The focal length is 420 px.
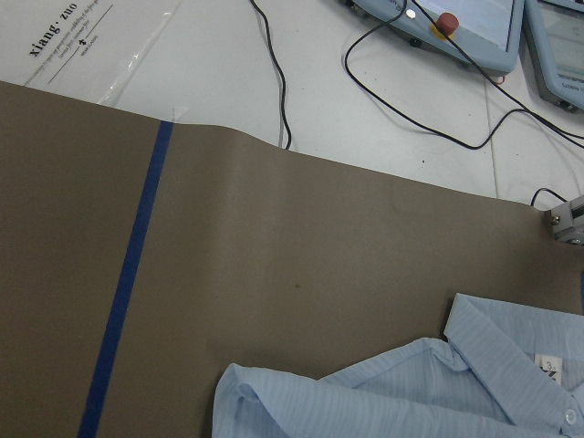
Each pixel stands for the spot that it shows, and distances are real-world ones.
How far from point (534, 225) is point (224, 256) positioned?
0.972 ft

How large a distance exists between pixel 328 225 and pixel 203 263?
105 millimetres

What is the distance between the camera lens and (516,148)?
591 mm

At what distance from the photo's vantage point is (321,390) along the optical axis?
29.3 centimetres

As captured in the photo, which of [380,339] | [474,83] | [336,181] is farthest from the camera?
[474,83]

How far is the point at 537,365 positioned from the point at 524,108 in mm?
422

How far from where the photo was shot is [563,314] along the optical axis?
0.375 m

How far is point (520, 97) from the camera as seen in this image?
63.6 cm

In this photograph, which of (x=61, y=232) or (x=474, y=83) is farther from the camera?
(x=474, y=83)

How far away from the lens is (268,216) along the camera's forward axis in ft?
1.089

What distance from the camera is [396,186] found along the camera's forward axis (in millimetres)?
378

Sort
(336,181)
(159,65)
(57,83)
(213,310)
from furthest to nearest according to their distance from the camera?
1. (159,65)
2. (57,83)
3. (336,181)
4. (213,310)

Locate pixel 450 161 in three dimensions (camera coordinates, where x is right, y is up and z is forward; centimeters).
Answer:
(20.4, 7.8, 54.8)

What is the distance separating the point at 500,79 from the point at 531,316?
1.359ft

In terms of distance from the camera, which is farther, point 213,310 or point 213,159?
point 213,159

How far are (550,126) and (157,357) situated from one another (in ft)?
2.058

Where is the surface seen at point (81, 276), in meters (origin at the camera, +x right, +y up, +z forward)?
(-0.138, -0.036, 0.278)

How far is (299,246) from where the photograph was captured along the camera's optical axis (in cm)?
33.0

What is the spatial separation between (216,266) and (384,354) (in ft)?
0.460

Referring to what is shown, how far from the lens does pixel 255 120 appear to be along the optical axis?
483 mm

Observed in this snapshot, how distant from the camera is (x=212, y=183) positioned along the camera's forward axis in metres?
0.327

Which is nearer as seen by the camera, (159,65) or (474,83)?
(159,65)

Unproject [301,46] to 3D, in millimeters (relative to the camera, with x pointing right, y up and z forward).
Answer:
(12, 226, 547)
